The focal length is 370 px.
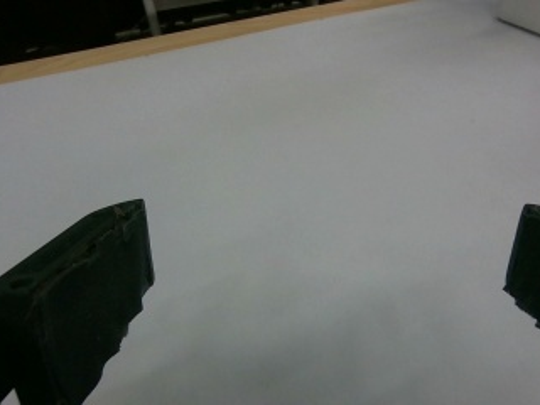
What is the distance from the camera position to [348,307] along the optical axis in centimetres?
16.8

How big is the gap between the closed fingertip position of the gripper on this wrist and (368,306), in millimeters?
75

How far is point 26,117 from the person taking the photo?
29.7 centimetres

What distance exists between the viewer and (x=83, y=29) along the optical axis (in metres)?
1.551

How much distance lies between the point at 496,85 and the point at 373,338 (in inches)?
10.40

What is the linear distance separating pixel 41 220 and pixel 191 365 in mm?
130

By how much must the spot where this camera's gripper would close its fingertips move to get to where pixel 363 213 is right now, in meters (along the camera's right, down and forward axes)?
(0.037, -0.001, 0.096)

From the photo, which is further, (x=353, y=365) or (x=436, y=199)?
(x=436, y=199)

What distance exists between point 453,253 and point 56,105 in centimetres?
31.3

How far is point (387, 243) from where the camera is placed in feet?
0.632

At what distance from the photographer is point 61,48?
1683mm

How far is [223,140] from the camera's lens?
0.866ft

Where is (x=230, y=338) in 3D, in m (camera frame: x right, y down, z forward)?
(-0.017, 0.060, 0.162)

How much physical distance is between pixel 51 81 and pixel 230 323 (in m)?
0.294

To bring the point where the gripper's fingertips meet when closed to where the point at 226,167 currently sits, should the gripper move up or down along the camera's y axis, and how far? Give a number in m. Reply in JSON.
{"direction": "up", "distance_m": 0.030}

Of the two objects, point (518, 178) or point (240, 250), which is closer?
point (240, 250)

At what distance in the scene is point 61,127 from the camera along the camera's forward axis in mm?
285

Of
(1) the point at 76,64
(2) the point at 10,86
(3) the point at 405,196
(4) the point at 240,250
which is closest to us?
(4) the point at 240,250

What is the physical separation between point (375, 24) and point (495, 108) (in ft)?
0.621

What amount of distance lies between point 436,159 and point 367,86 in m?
0.103

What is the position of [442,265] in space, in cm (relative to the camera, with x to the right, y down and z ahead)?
(8.8, 3.2, 18.1)

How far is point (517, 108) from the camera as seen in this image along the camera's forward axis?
0.904ft

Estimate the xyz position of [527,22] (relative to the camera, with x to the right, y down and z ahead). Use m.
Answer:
(0.274, -0.192, 0.370)

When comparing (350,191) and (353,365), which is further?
(350,191)

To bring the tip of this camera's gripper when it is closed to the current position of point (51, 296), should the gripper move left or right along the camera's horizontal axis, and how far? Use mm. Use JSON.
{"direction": "left", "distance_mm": 52}

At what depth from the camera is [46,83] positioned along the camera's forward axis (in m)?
0.335

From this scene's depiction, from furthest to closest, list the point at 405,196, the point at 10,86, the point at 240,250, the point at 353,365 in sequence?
the point at 10,86 → the point at 405,196 → the point at 240,250 → the point at 353,365
